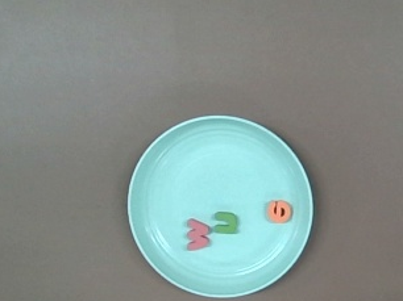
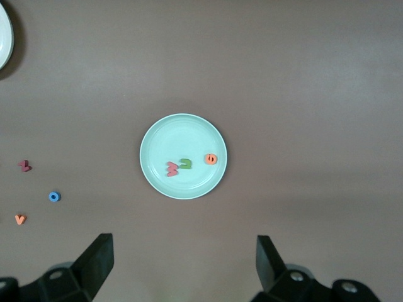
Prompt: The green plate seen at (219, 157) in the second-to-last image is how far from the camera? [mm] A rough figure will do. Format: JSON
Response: {"result_mm": 554}

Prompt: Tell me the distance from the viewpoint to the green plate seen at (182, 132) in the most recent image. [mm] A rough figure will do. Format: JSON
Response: {"result_mm": 562}

